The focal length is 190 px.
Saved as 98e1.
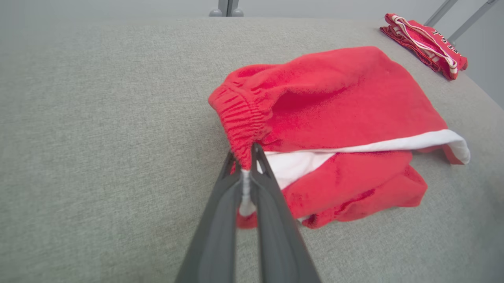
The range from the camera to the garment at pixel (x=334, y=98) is 15.7 cm.
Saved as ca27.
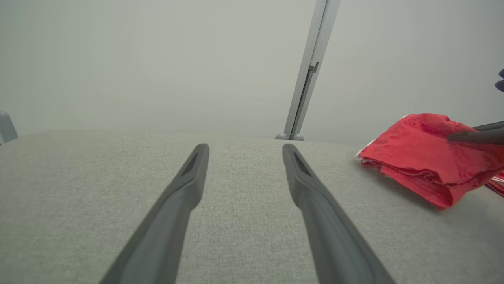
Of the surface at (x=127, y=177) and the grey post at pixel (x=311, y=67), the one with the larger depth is the grey post at pixel (x=311, y=67).
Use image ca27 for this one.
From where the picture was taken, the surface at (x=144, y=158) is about 29.7 cm away.
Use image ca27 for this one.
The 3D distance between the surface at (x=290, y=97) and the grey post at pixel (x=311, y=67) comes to 11.7 cm.
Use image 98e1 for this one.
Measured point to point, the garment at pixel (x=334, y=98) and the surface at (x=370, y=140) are 4.4 cm apart.
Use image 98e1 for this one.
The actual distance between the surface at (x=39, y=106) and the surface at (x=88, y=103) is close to 4.2 cm.
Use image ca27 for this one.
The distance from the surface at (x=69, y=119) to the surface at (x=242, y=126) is 60.3 cm.
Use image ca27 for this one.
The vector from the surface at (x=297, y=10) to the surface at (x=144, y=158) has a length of 55.3 cm.
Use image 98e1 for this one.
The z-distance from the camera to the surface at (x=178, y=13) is 54.0 cm.
